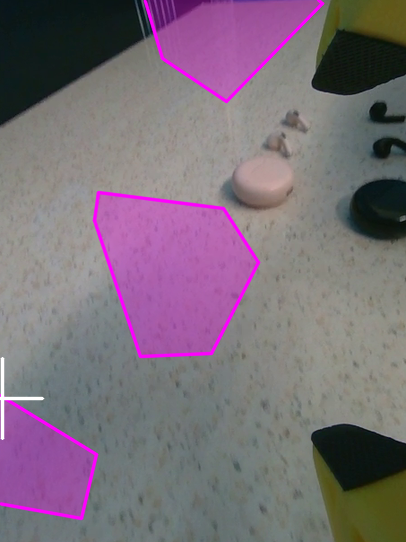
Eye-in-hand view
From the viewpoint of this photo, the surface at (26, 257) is 273 mm away.
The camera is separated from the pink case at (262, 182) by 262 mm.
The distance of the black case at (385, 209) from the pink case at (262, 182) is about 87 mm.
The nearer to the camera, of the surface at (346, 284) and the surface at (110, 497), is the surface at (110, 497).
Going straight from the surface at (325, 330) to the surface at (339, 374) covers 26 mm.
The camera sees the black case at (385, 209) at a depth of 222 mm.
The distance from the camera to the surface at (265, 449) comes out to 159 mm.
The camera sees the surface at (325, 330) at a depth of 194 mm.
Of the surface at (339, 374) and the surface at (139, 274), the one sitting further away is the surface at (139, 274).
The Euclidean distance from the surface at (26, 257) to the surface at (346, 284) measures 235 mm.
